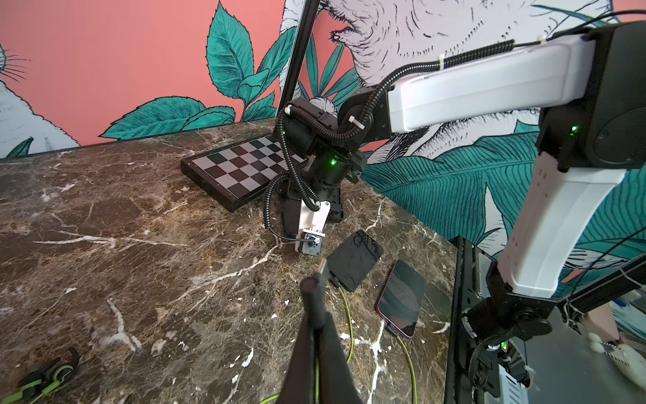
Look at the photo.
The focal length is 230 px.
Between the spot at (90, 346) and the spot at (541, 365), the greater distance from the camera belongs to the spot at (541, 365).
The depth at the spot at (284, 307) is 13 inches.
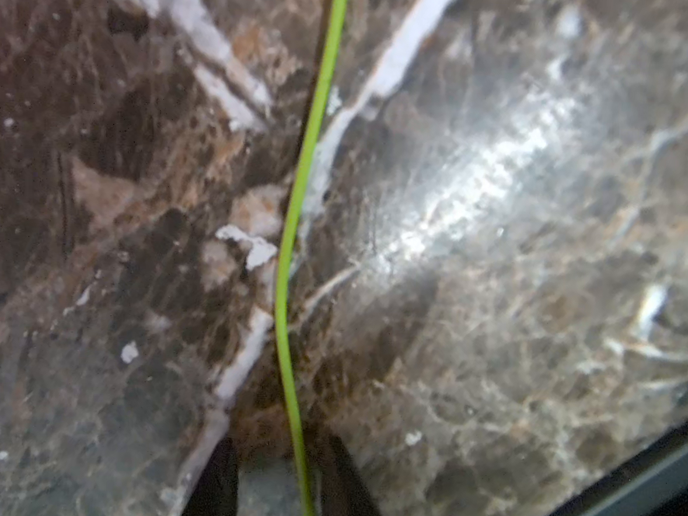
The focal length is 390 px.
Between the spot at (303, 512) and the spot at (225, 23), the greater distance from the camera belongs to the spot at (303, 512).
The depth at the spot at (155, 421) is 4 inches.
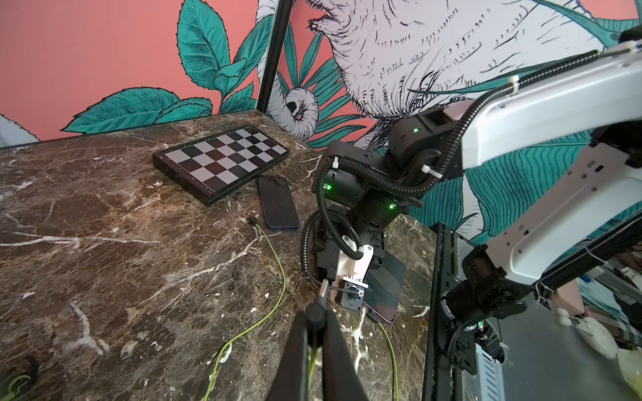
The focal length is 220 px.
Between the spot at (208, 364) and the spot at (106, 131), the greater distance from the camera belongs to the spot at (106, 131).
The depth at the spot at (94, 255) is 12 inches.
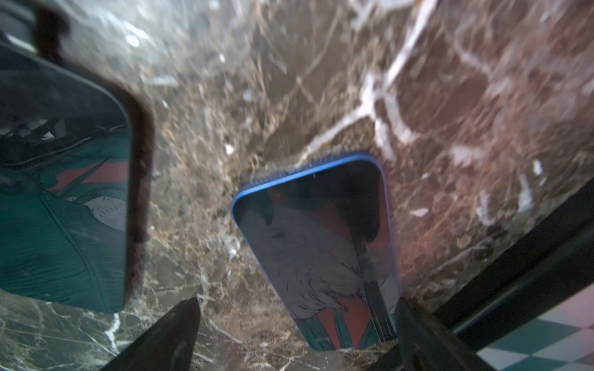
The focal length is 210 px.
The depth at the spot at (121, 323) is 7 inches.
